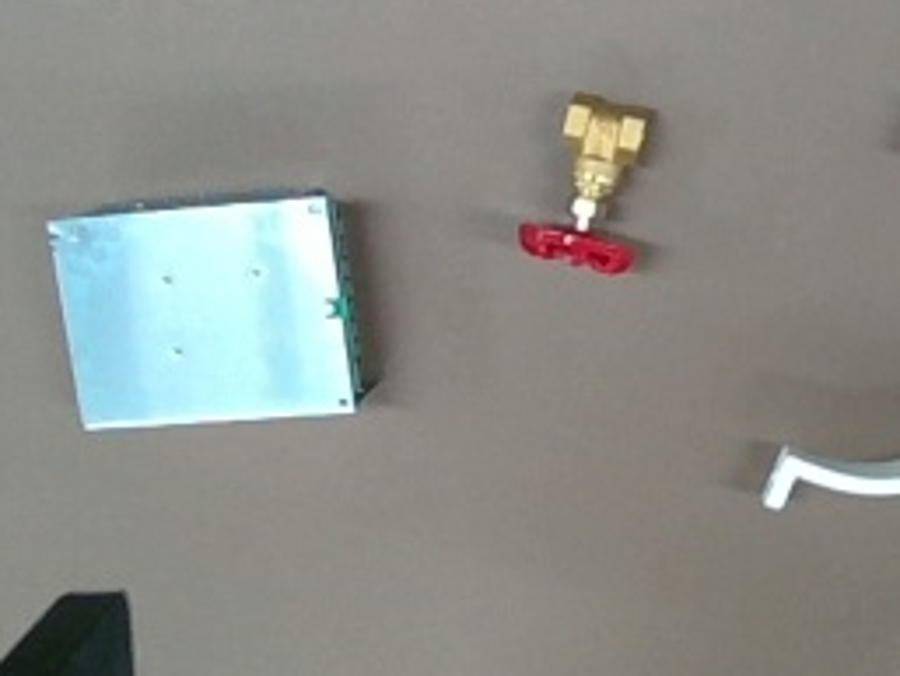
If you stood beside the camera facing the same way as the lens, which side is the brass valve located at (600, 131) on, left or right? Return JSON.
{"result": "right"}

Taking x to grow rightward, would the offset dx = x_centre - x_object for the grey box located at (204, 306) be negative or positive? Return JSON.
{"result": "positive"}

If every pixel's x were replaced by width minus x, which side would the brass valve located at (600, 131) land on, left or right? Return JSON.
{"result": "left"}

